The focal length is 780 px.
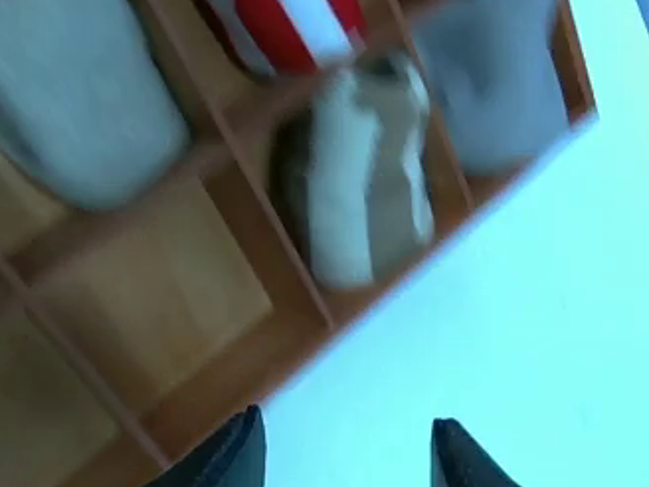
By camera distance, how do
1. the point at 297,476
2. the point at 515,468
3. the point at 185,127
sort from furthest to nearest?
1. the point at 515,468
2. the point at 297,476
3. the point at 185,127

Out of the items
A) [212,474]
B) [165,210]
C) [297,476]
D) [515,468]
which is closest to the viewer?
[212,474]

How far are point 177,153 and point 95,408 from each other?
0.107m

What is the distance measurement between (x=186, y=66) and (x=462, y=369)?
0.230 m

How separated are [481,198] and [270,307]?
10.5 cm

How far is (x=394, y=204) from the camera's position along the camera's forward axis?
313 millimetres

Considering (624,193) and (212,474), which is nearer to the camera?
(212,474)

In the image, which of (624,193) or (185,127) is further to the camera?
(624,193)

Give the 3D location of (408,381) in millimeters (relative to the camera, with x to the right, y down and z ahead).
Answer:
(44, 72, 399)

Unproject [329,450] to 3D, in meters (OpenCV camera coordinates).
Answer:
(0.003, 0.103, 0.378)

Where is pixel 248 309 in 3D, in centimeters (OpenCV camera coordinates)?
(-3.2, 2.9, 33.5)

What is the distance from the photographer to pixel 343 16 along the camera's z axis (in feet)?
0.956

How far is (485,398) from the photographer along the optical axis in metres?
0.434

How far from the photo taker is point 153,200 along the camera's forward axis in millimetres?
270

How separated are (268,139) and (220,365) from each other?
0.094 m

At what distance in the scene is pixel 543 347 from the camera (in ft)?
1.490

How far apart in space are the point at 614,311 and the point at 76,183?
1.167ft

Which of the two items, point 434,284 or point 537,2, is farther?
point 434,284

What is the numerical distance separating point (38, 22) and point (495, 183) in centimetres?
19.8

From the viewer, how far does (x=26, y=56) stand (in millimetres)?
232

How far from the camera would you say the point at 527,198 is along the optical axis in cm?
42.3

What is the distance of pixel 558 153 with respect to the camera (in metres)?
0.430

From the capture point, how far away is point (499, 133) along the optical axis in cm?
33.3
